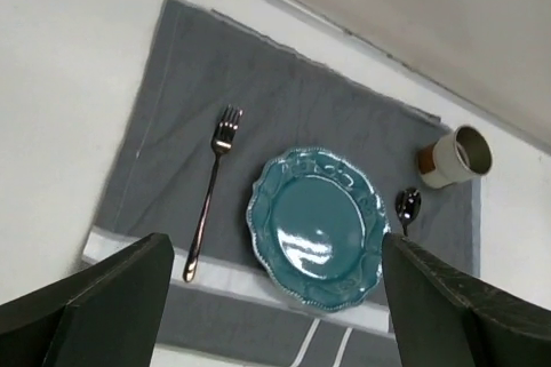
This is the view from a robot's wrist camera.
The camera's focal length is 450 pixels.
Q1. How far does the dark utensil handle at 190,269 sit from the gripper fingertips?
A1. 34.1 cm

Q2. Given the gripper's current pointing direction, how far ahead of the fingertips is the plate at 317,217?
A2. 24.8 cm

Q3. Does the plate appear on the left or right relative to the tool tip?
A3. right

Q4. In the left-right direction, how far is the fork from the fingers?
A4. 7.2 cm to the left

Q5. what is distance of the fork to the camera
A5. 53.6 cm

